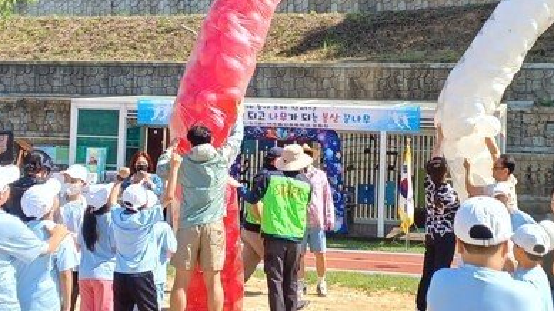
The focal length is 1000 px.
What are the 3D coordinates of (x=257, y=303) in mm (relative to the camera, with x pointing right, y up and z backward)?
(-218, -1750, -12011)

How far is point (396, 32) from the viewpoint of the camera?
26.4m

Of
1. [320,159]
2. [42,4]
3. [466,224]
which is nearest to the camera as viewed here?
[466,224]

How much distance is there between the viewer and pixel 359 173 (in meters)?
20.0

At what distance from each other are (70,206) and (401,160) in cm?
1161

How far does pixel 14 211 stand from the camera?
25.5ft

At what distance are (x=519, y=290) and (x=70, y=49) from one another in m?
27.6

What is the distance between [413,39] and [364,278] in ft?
42.4

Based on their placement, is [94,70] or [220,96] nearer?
[220,96]

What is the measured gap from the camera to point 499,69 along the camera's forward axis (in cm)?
1009

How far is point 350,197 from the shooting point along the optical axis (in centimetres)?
2010

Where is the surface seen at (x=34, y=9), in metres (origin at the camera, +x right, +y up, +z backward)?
(-8.00, 4.88, -33.57)

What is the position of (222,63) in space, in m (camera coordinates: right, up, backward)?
(-0.53, 0.91, -9.82)

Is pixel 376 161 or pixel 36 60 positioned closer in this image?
pixel 376 161

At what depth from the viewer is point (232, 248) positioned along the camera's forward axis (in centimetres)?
1000

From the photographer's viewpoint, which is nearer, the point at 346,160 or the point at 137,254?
the point at 137,254

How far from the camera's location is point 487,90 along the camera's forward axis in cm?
1003

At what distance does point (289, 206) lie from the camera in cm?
976

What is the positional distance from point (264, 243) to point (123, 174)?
1.54 meters

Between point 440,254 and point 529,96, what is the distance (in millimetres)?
12671

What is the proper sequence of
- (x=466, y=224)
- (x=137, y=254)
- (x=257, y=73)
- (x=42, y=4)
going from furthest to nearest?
(x=42, y=4) > (x=257, y=73) > (x=137, y=254) > (x=466, y=224)

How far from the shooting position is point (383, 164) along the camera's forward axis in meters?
19.5

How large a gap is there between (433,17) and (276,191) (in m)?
18.0
